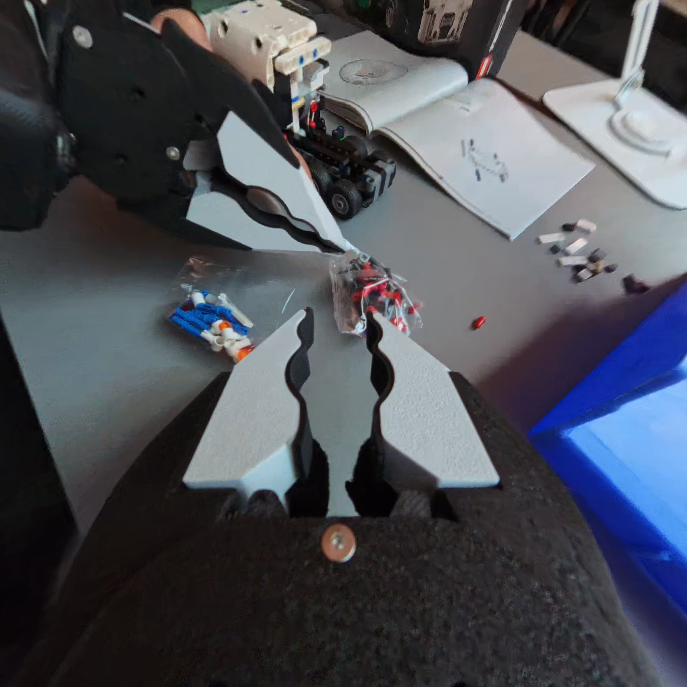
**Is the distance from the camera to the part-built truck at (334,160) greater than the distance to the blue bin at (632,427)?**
yes

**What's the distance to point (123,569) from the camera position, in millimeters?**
50

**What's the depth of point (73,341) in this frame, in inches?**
7.6

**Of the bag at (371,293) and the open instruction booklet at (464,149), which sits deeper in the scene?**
open instruction booklet

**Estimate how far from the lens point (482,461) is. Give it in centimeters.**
6.7

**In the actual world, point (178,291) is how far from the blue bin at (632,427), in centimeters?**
33.8

